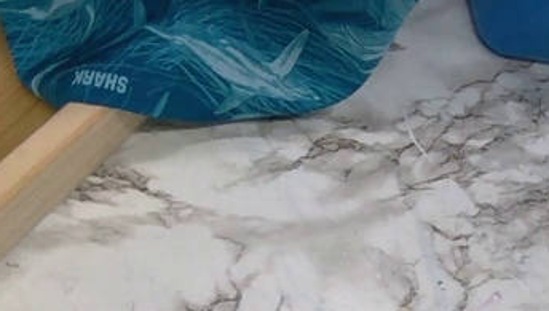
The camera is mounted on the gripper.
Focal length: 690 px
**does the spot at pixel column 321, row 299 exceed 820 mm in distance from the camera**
No

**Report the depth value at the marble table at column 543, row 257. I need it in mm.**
426 mm

